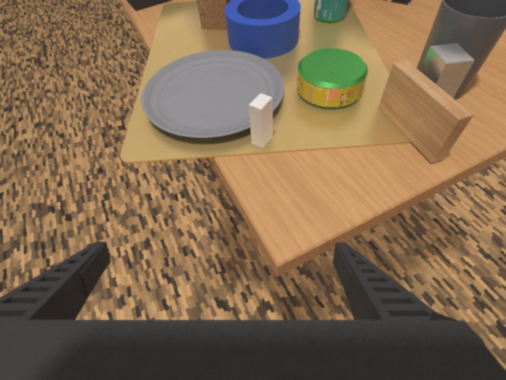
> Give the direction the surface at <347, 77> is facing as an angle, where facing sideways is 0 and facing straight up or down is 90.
Around 90°
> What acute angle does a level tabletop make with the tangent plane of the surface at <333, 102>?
Around 90°
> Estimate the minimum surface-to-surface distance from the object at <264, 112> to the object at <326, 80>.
Around 0.07 metres
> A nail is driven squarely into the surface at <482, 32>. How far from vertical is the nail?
Around 89°
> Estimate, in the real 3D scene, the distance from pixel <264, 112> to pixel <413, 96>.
Around 0.16 metres
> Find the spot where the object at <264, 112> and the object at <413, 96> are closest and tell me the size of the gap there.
Around 0.14 metres
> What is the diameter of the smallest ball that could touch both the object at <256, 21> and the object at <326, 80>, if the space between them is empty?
Around 0.06 metres
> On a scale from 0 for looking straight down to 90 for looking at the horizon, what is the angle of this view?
Around 37°
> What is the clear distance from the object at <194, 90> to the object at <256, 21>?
Around 0.01 metres
